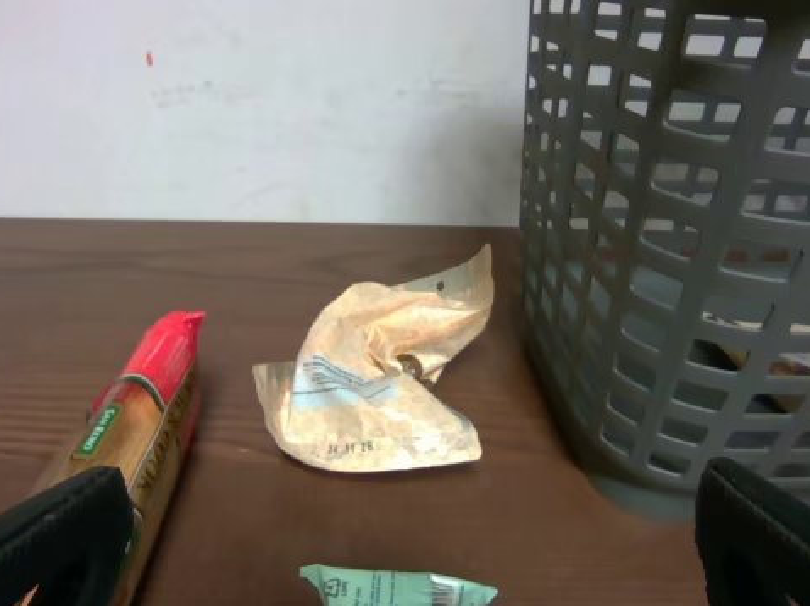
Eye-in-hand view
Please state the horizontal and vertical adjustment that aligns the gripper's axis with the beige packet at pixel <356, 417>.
left by 16 millimeters; down by 115 millimeters

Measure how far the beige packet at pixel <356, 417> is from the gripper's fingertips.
208 millimeters

